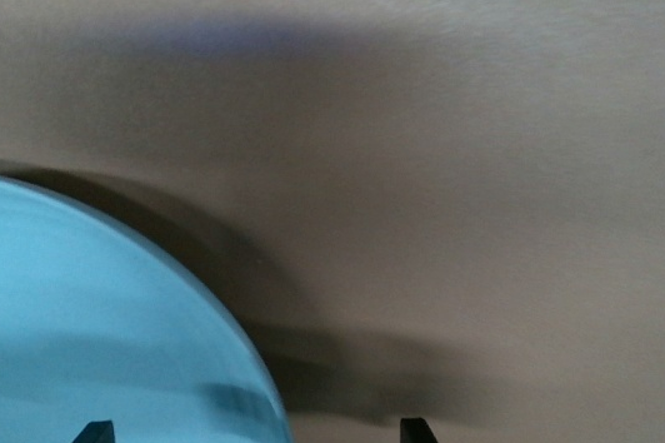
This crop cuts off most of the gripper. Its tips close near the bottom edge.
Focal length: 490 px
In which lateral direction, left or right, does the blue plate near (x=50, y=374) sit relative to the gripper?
Looks like left.

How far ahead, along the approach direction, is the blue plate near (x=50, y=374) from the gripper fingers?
The blue plate near (x=50, y=374): 0.009 metres.

